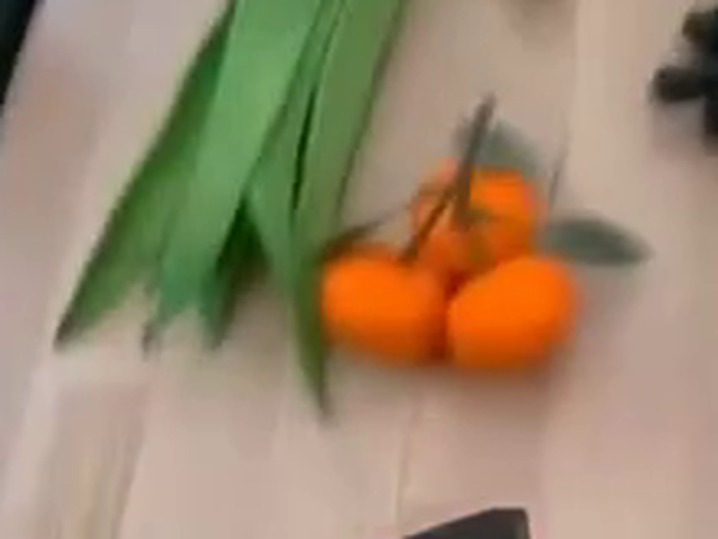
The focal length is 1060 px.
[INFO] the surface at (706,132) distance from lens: 0.387 m
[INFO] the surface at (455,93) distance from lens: 0.429 m
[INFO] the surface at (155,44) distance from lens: 0.485 m
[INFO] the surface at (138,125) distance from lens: 0.465 m
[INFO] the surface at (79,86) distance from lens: 0.485 m
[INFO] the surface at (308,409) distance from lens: 0.380 m
